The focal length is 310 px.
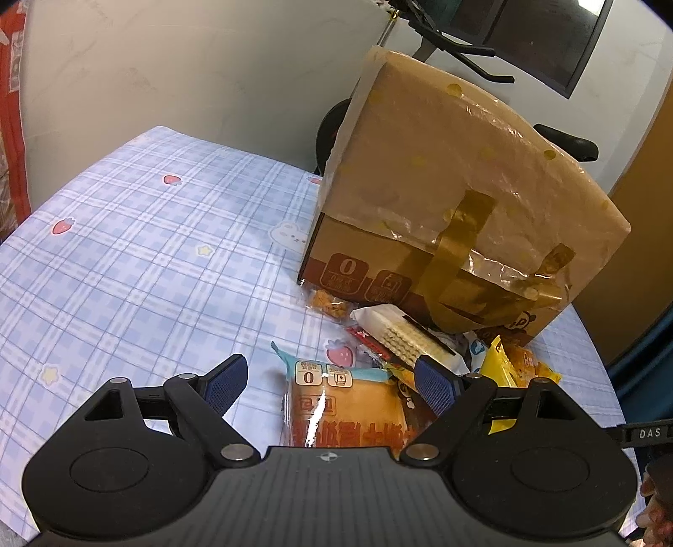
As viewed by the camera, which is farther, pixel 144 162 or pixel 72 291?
pixel 144 162

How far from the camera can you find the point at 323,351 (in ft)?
0.926

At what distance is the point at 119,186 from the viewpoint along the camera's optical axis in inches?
13.31

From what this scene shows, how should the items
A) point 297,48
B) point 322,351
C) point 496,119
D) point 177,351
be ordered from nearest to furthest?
point 496,119 < point 177,351 < point 322,351 < point 297,48

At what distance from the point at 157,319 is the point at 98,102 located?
94.3 centimetres

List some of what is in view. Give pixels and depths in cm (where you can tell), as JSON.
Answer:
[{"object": "small clear snack bag", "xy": [328, 303]}, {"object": "white wafer pack", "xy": [404, 337], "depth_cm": 26.6}, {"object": "taped cardboard box", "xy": [454, 177], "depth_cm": 22.1}, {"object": "blue checked tablecloth", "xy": [147, 253], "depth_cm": 29.0}, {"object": "orange bread packet", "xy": [345, 404]}]

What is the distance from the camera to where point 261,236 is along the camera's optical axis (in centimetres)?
38.0

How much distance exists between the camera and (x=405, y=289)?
12.11 inches

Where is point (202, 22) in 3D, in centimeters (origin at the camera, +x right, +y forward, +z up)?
(-44.1, 71.0, 84.5)

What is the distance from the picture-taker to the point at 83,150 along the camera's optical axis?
2.386 ft

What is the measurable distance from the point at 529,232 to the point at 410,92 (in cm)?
15.8

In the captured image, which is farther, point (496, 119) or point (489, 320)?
point (489, 320)

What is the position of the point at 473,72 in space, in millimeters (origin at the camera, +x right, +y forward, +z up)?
(621, 1105, 931)

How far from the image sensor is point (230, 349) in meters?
0.245

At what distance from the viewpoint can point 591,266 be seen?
0.243 meters

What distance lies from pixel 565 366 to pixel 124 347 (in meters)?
0.542

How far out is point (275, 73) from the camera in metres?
1.068

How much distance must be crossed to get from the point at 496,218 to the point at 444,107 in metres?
0.105
